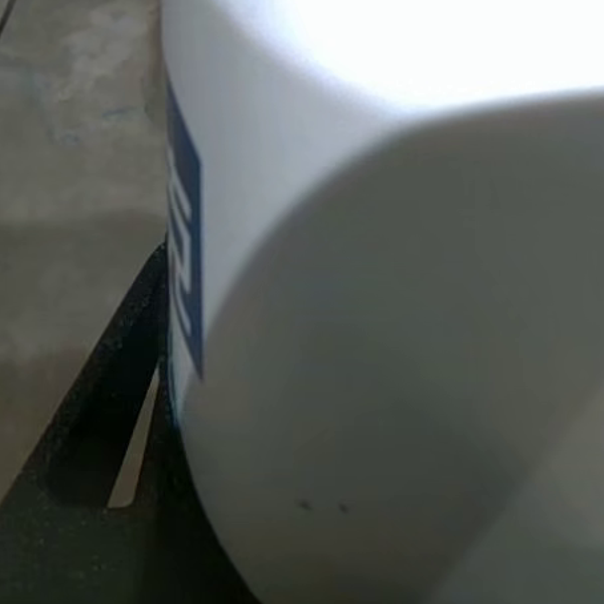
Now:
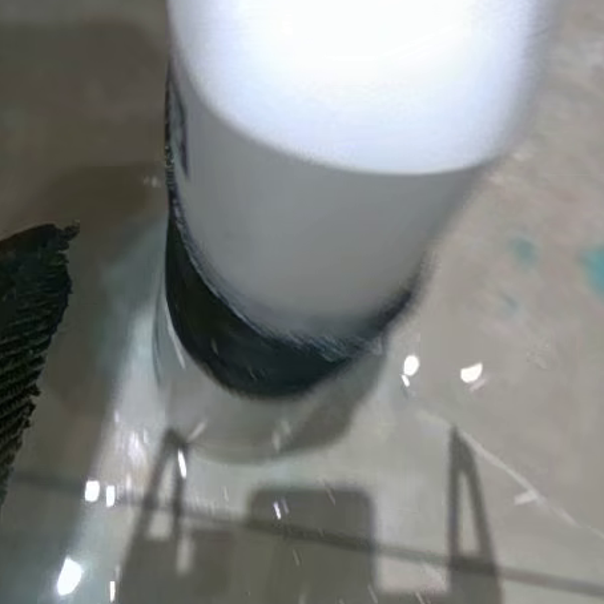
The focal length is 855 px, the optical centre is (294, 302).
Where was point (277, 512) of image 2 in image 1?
out of view
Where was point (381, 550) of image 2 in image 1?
out of view
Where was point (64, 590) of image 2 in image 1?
out of view
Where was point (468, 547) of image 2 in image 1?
out of view
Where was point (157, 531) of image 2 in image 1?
out of view
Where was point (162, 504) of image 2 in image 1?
out of view
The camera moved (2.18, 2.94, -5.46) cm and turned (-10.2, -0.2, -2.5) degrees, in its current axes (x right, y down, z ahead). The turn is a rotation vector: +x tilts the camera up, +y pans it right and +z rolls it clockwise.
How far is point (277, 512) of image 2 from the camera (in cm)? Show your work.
Same point in image 1: out of view, so can't triangulate
Depth by eye ≈ 33.7 cm
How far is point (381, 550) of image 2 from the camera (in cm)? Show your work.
Same point in image 1: out of view, so can't triangulate
Depth by eye ≈ 33.8 cm
